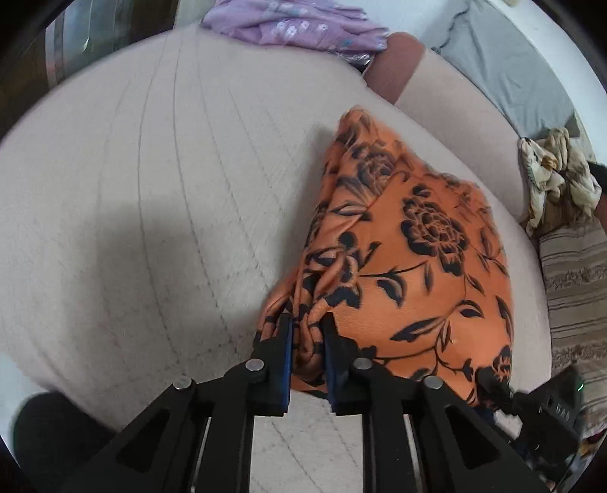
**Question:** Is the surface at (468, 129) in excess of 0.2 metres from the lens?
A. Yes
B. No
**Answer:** A. Yes

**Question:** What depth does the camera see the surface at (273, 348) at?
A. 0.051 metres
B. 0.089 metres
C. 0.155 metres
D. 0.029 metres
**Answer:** B. 0.089 metres

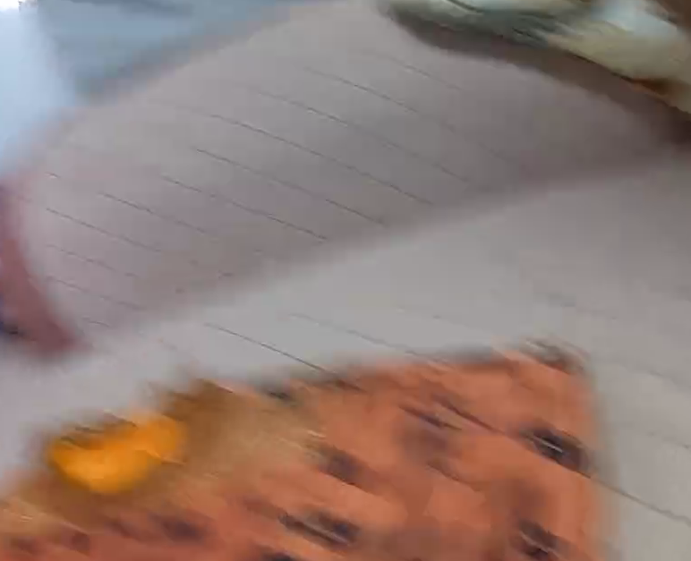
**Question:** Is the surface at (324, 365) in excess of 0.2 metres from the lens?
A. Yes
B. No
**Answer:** A. Yes

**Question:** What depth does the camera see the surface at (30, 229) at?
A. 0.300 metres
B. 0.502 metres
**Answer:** B. 0.502 metres

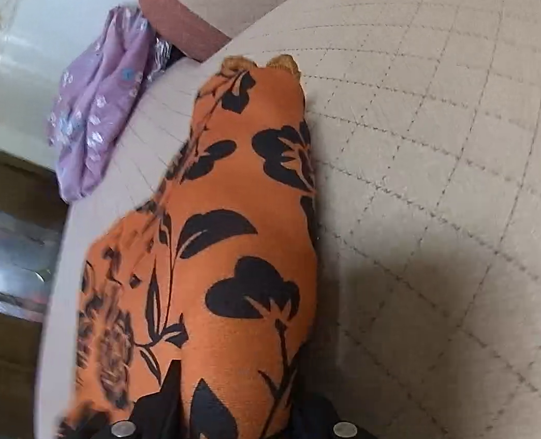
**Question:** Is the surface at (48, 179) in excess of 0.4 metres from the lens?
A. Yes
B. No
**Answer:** A. Yes

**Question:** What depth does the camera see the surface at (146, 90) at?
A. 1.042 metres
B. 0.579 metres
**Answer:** B. 0.579 metres

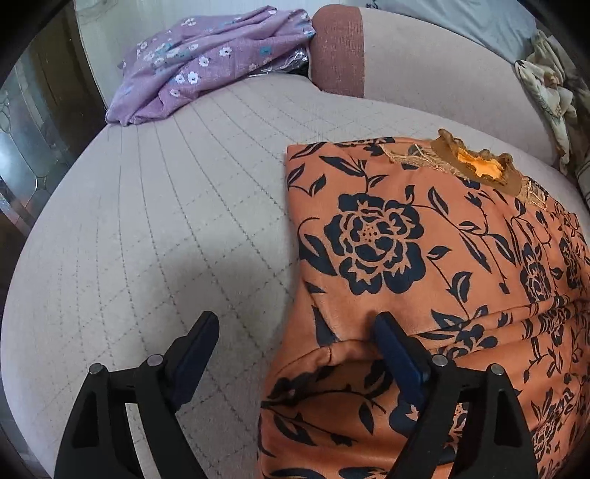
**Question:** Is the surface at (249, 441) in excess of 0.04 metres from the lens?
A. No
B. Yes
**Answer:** B. Yes

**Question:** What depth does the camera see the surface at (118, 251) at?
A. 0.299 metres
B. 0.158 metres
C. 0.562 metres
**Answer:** B. 0.158 metres

